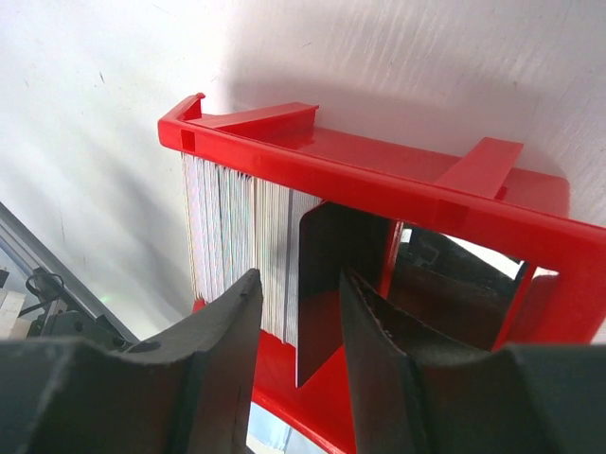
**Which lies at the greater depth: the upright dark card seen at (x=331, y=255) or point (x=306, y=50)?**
Seen from the camera, of the upright dark card seen at (x=331, y=255) and point (x=306, y=50) the further one is point (x=306, y=50).

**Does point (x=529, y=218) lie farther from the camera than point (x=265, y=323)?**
no

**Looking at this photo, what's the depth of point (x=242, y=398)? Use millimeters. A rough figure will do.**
Point (x=242, y=398) appears at a camera distance of 99 mm.

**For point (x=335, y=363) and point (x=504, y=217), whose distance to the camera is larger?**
When point (x=335, y=363) and point (x=504, y=217) are compared by camera distance, the farther is point (x=335, y=363).

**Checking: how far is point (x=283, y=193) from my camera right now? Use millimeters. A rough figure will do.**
The distance between the lens and point (x=283, y=193) is 136 mm.

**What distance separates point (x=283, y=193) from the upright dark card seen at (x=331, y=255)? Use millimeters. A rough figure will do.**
The distance of point (x=283, y=193) from the upright dark card seen at (x=331, y=255) is about 30 mm.

